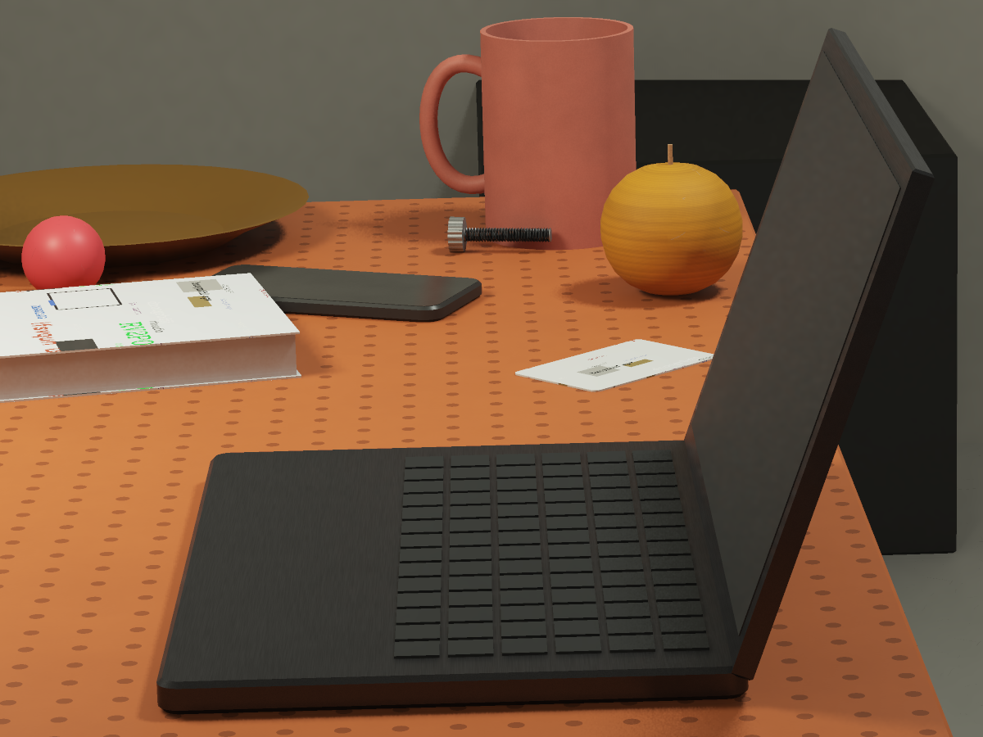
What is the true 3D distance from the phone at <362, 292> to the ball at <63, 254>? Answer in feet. 0.5 feet
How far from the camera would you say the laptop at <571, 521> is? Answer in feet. 4.9 feet
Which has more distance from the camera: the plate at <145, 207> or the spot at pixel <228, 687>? The plate at <145, 207>
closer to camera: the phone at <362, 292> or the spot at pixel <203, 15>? The phone at <362, 292>
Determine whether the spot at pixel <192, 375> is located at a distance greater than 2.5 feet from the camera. Yes
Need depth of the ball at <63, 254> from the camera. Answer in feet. 6.3 feet
